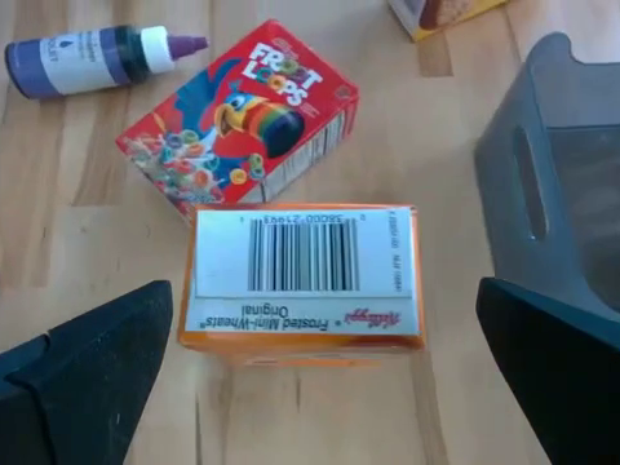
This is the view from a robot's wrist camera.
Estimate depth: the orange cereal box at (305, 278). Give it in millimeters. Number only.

119

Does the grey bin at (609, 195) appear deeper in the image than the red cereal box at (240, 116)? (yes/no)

yes

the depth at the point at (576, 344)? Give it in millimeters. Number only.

77

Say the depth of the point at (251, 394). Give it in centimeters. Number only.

22.7

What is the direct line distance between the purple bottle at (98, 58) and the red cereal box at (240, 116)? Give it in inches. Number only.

4.0

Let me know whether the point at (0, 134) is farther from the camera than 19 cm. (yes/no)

yes

